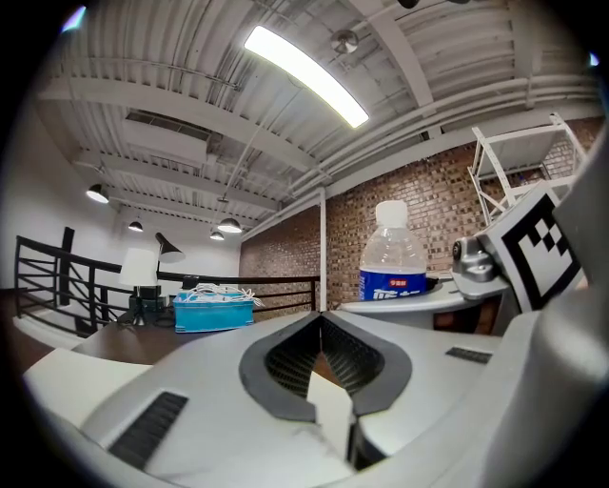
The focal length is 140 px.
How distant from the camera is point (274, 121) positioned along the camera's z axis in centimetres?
149.7

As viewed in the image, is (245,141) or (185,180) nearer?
(245,141)

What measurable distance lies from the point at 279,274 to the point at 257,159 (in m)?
2.41

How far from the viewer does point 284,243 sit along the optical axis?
3244 millimetres

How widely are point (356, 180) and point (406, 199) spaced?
836 mm

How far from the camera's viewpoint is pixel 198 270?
3.92 metres

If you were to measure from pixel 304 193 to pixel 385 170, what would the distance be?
1636 millimetres

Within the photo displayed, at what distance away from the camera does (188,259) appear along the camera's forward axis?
3757mm

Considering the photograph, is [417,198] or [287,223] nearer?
[417,198]

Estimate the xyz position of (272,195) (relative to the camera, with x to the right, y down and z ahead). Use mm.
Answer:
(-968, -1124, 3356)

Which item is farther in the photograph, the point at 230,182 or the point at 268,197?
the point at 268,197

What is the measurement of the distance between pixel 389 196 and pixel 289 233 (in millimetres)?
2151

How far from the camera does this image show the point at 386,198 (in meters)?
1.68

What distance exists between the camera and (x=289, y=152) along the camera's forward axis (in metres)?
1.86

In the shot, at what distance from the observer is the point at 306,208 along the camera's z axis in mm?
2846

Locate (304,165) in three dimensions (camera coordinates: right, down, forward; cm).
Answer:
(-12.5, -116.1, 203.0)

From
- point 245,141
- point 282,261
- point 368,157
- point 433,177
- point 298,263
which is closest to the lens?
point 433,177

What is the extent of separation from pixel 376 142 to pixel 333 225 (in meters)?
1.32

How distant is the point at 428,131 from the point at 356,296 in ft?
7.50

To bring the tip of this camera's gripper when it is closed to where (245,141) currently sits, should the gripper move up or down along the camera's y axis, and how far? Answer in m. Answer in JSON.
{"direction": "up", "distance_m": 1.313}

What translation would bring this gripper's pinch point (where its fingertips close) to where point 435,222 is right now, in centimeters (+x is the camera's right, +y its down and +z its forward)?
(128.9, -25.6, 112.9)

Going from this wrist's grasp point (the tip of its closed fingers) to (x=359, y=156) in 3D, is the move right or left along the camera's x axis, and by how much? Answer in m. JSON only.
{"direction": "right", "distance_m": 0.606}

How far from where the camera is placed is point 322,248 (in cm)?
220.8

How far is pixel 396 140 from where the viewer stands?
135.1 cm

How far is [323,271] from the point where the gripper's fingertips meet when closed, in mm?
2071

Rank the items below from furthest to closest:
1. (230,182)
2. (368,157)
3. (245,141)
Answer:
(230,182) → (368,157) → (245,141)

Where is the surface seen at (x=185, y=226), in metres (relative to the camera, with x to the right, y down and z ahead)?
(-4.091, -0.497, 3.731)
